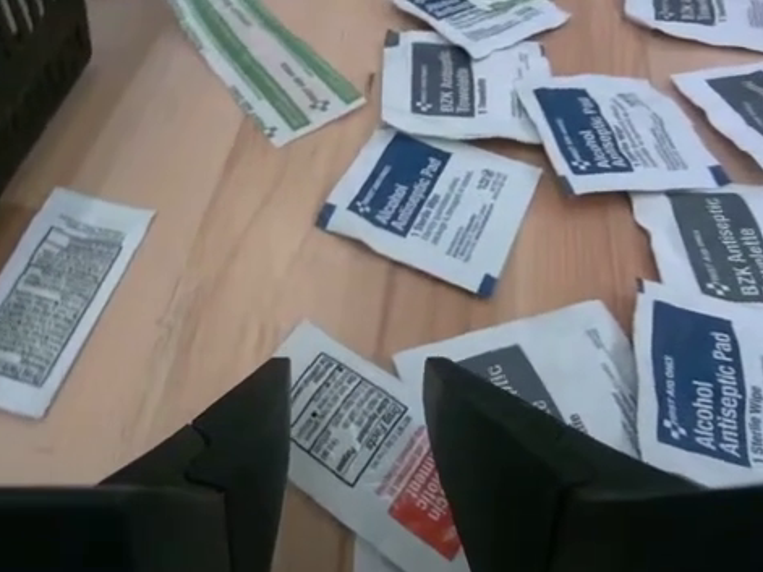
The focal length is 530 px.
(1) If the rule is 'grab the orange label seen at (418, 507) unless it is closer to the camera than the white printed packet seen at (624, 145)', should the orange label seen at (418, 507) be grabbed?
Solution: no
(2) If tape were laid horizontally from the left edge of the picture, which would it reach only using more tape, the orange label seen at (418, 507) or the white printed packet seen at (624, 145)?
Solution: the white printed packet
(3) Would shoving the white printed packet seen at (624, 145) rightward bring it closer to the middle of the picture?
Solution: no
